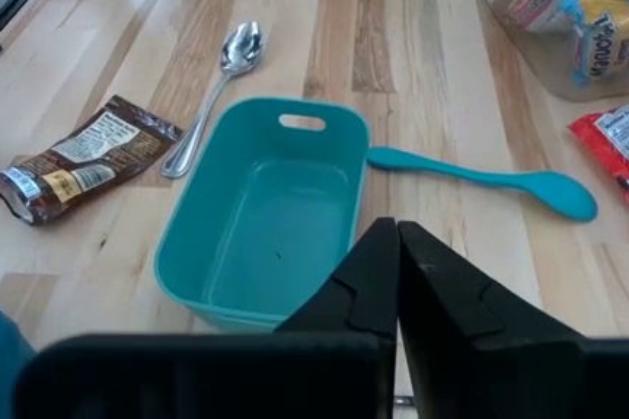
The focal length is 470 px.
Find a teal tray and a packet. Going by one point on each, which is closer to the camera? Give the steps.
Teal tray: at (258, 239), depth ≈ 32.5 cm
Packet: at (123, 140), depth ≈ 38.4 cm
Comparison: 32.5 < 38.4
Answer: teal tray
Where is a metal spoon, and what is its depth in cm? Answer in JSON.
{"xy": [242, 50], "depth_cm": 44.3}
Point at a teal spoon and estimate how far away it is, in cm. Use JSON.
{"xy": [552, 186], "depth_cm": 34.8}
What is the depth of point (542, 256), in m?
0.32
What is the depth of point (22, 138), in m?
0.39
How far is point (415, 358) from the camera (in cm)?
8.3
